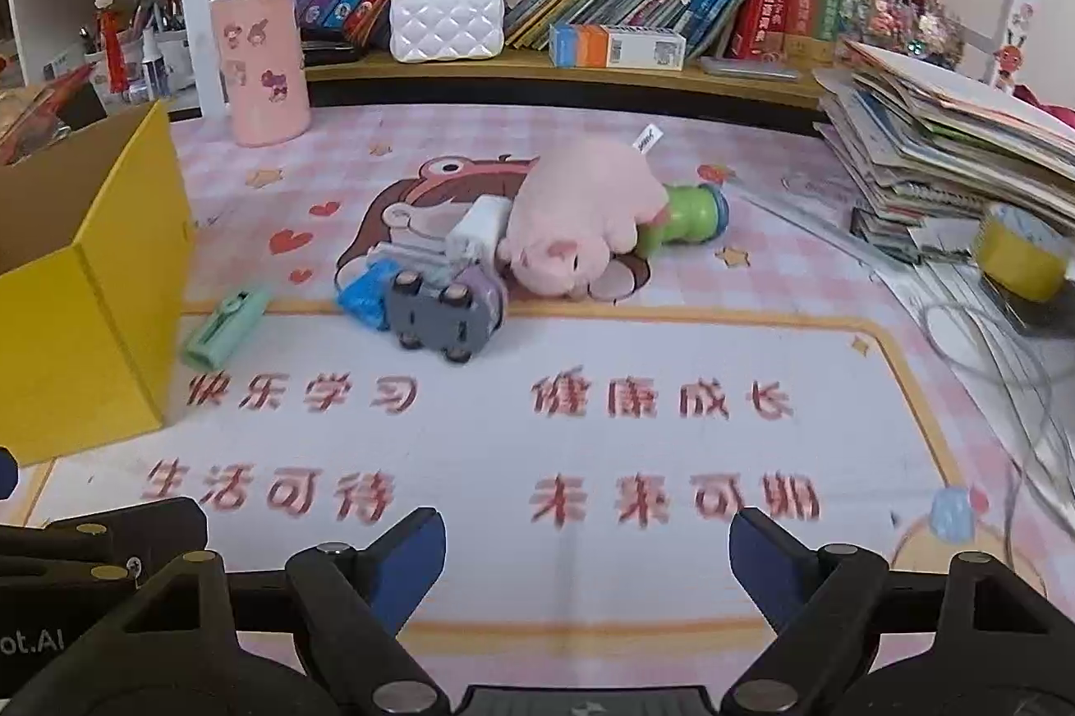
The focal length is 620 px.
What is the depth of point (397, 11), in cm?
57.1
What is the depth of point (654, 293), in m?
0.396
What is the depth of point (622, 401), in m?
0.326
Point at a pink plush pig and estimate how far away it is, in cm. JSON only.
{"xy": [585, 196], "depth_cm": 35.0}
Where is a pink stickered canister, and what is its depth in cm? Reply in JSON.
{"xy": [257, 33], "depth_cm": 46.4}
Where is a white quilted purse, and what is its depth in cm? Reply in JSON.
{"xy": [448, 21], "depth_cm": 59.1}
